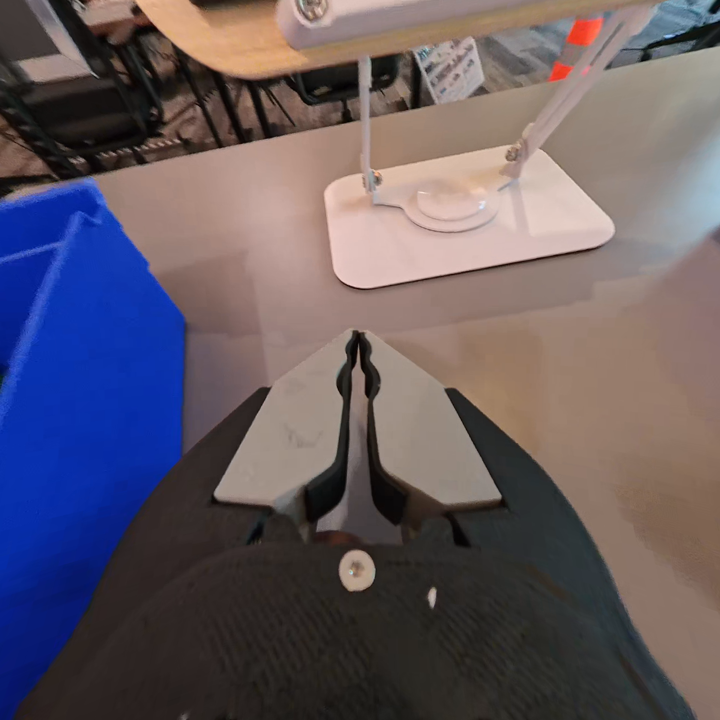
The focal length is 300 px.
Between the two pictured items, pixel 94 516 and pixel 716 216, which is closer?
pixel 94 516

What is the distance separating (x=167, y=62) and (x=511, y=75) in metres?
3.469

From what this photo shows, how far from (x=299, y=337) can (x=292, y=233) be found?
0.127 meters

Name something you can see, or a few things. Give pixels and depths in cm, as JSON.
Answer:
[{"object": "blue box", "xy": [78, 331], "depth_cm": 13.1}, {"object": "grey table", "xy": [506, 389], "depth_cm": 18.3}]

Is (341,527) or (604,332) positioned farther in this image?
(604,332)

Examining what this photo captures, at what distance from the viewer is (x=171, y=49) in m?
3.209

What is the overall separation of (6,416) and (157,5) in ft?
0.549

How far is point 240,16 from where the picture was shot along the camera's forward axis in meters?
0.126

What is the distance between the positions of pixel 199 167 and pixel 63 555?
0.437 meters

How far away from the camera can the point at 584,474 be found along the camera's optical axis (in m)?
0.154

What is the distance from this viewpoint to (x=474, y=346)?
20.1 cm

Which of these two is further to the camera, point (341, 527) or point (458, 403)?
point (341, 527)

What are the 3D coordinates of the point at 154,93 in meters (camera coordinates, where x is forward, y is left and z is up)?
(1.414, 0.961, 1.249)

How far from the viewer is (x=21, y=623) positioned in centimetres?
8.2

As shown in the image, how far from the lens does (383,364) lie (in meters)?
0.106

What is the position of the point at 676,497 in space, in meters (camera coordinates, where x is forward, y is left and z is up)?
(0.144, -0.150, -0.065)

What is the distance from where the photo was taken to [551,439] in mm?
165

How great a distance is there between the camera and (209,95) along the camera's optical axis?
2677 millimetres
